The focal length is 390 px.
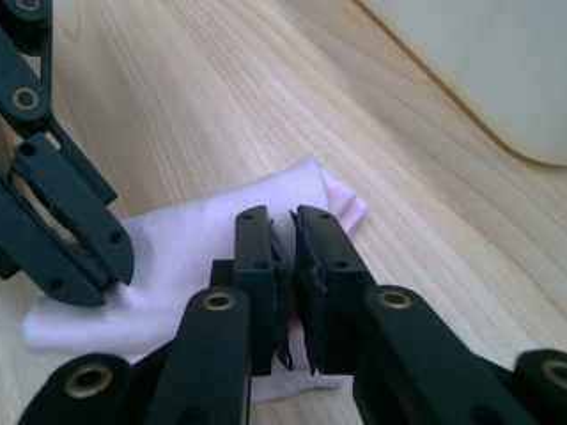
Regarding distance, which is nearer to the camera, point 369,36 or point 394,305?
point 394,305

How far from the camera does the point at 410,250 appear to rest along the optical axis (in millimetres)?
140

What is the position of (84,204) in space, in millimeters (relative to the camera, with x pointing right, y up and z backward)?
(-47, 2, -87)

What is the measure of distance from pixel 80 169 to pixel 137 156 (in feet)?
0.18

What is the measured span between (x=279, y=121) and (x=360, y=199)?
1.94 inches

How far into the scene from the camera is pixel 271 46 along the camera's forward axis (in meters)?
0.19

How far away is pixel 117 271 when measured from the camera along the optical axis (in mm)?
91

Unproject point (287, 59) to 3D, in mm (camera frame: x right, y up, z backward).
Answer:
(2, 74, -186)

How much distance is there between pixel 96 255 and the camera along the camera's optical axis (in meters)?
0.09

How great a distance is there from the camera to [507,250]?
0.14 m

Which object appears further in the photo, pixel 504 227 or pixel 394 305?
pixel 504 227

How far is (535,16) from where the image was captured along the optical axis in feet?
0.45

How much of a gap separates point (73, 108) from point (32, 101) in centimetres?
8.1

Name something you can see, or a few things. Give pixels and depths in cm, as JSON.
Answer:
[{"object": "cloth", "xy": [202, 257], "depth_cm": 9.6}]

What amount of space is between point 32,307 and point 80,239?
0.03 m

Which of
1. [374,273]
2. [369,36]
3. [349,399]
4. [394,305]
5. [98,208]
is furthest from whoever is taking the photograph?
[369,36]

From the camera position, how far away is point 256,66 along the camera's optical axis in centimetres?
18.1

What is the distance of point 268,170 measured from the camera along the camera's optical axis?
150 millimetres
